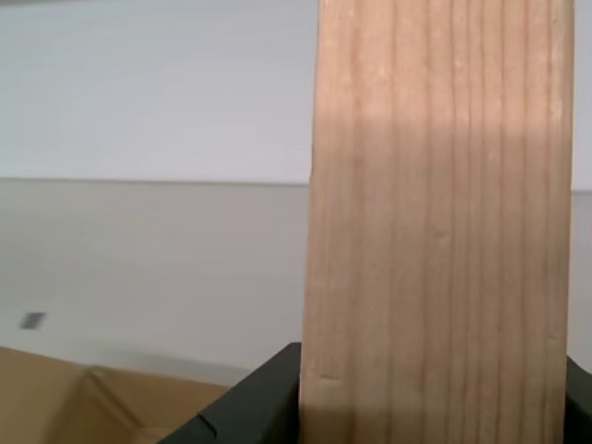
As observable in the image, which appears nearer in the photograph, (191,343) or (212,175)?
(191,343)

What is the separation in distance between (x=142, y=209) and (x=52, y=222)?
13.2 cm

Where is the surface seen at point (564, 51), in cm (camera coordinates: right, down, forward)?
(3.6, -2.3, 7.8)

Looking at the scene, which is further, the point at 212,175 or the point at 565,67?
the point at 212,175

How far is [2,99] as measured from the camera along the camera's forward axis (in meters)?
0.808

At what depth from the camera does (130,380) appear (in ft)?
1.641

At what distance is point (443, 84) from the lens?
3.12 inches

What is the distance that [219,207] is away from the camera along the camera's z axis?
0.756 meters

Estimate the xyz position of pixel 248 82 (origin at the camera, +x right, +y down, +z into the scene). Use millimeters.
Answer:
(-49, -149, 660)

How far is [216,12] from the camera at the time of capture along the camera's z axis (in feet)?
1.944

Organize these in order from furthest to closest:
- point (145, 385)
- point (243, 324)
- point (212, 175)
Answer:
point (212, 175) → point (243, 324) → point (145, 385)

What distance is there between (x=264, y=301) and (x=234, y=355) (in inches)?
2.61

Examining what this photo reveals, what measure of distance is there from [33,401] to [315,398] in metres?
0.438

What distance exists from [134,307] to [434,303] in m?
0.639

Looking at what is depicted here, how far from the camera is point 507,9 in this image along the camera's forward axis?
8.0 cm

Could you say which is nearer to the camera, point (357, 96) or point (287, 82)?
point (357, 96)

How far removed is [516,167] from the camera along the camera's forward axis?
0.076 metres

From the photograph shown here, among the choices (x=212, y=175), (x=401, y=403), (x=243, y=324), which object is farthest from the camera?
(x=212, y=175)

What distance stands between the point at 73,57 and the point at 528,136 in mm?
718

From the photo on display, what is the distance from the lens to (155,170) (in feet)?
2.680

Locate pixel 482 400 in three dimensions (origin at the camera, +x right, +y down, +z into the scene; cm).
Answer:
(2.4, 2.3, 7.4)

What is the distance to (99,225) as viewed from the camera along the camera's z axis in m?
0.803
